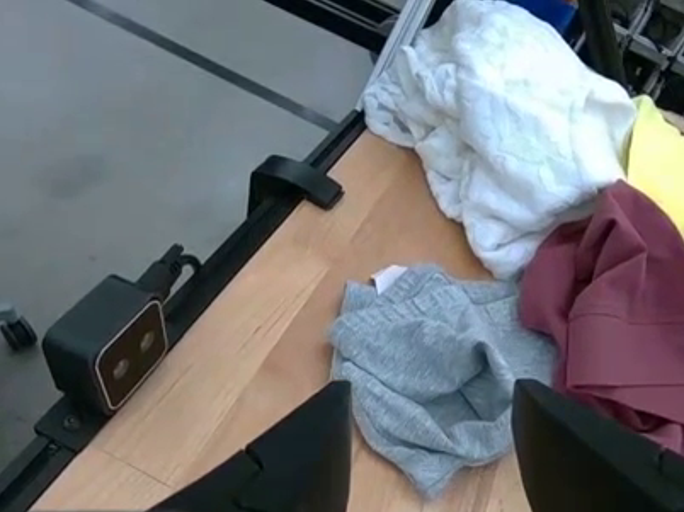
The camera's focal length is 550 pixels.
1. If the end effector should aim straight at the white cloth near (501, 109), what in-plane move is needed? Round it.
3 inches right and 2 inches up
2. gripper pushed 3.7 inches where it points... still short of the maroon cloth near (647, 330)? Answer yes or no.
Yes
3. Current distance from fingertips to the light grey cloth near (436, 366)? Round it.
7 inches
4. Does the maroon cloth near (647, 330) lie left or right of the jaws?
Right
